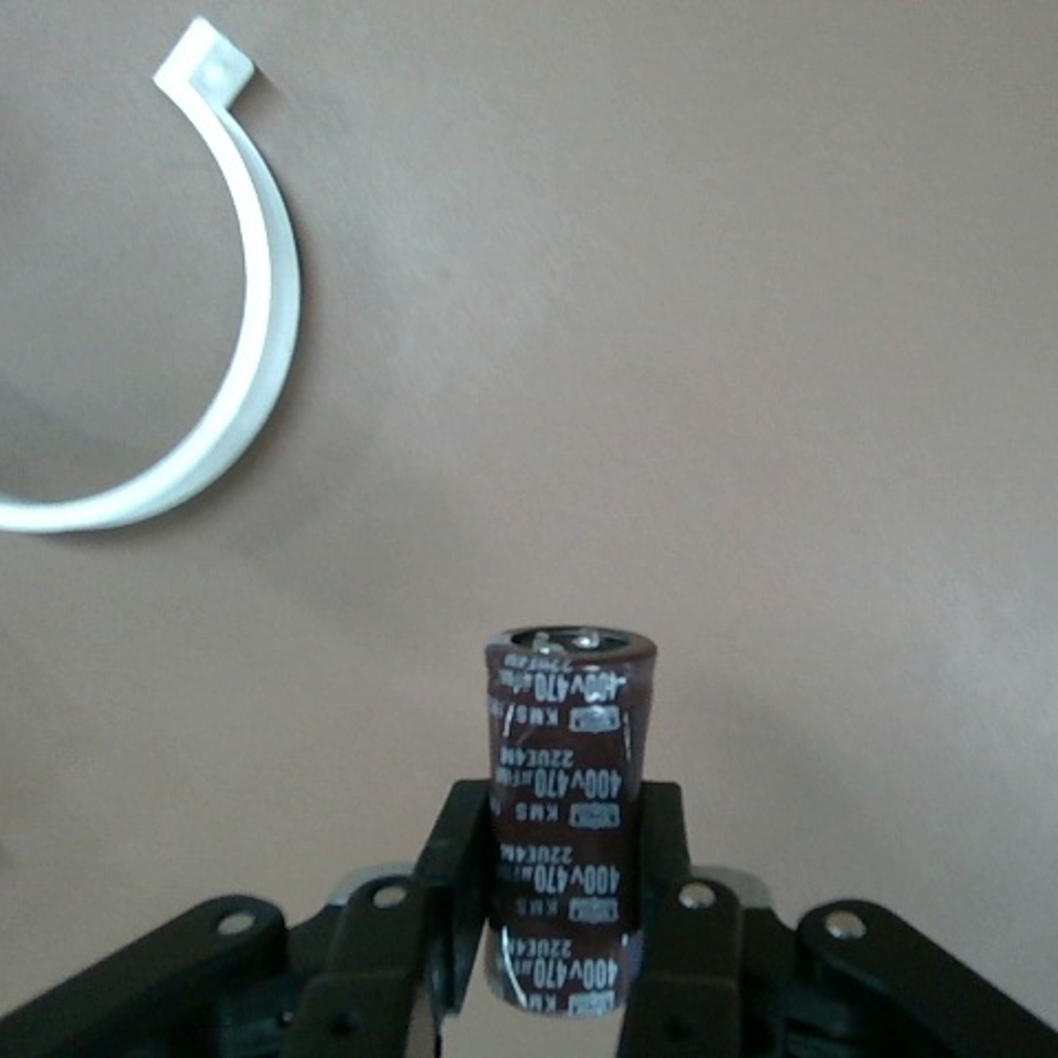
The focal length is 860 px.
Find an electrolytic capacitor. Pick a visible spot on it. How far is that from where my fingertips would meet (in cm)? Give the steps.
Where the fingertips would meet: pixel (564, 861), depth ~ 16.4 cm
Electrolytic capacitor: pixel (565, 770), depth ~ 13.8 cm
Forward = object depth - fingertip depth = 13.8 - 16.4 = -2.6 cm
Right of the fingertips ~ 0.2 cm
Down from the fingertips ~ -2.5 cm
Total distance = sqrt(forward**2 + right**2 + down**2) = sqrt((-2.6)**2 + 0.2**2 + (-2.5)**2) = 3.6 cm
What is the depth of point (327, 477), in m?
0.29
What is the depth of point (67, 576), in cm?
29.9
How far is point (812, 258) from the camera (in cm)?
28.5
